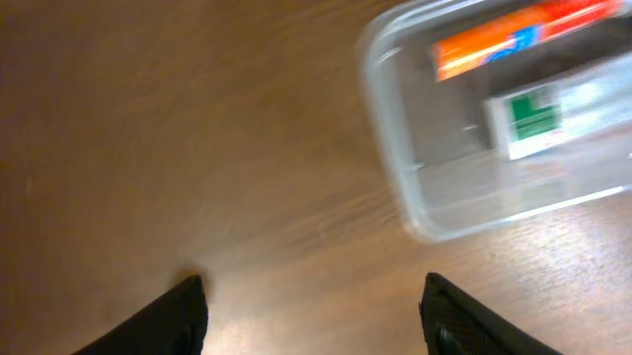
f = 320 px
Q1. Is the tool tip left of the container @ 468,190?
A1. Yes.

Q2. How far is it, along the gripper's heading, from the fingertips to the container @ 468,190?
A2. About 18.4 centimetres.

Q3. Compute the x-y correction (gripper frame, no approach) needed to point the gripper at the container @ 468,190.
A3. Right by 13.7 centimetres and down by 6.5 centimetres.

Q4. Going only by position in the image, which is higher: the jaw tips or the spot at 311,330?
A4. The jaw tips.

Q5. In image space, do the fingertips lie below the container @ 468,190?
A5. Yes.

